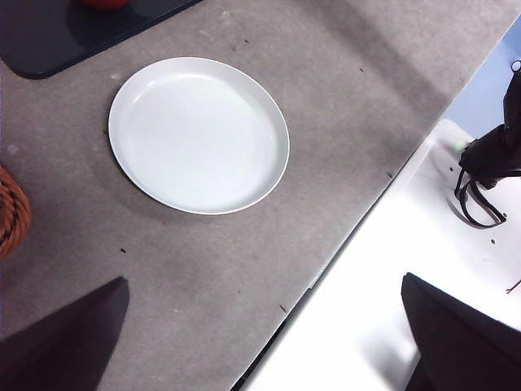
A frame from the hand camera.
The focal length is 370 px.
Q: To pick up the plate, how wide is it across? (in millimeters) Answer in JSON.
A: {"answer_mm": 189}
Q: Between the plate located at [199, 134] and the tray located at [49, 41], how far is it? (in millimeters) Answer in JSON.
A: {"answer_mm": 181}
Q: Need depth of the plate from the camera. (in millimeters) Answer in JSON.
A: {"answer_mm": 401}
